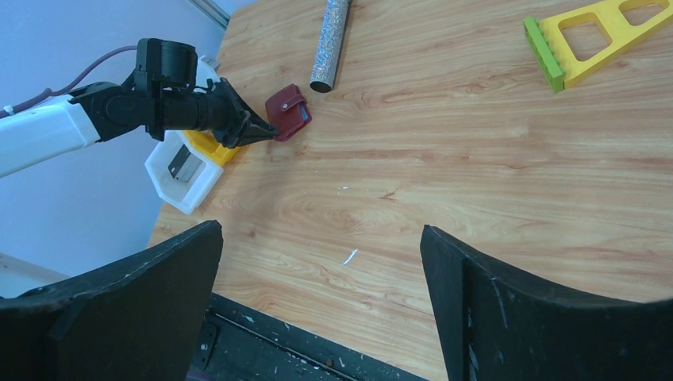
Along the camera's viewing axis, the surface at (x=121, y=102) is 41.7 cm out.
The surface at (x=378, y=24) appears at a camera distance of 59.2 cm.
The distance between the lens and the surface at (x=621, y=159) is 33.2 cm.
The camera's distance to the surface at (x=141, y=128) is greater than its distance to the surface at (x=624, y=314) by 78.1 cm.
In camera coordinates, the surface at (x=300, y=347) has a depth of 47.2 cm.
The camera sees the surface at (x=467, y=40) at a depth of 47.8 cm.
distance from the surface at (x=378, y=24) to the surface at (x=624, y=314) is roughly 62.8 cm
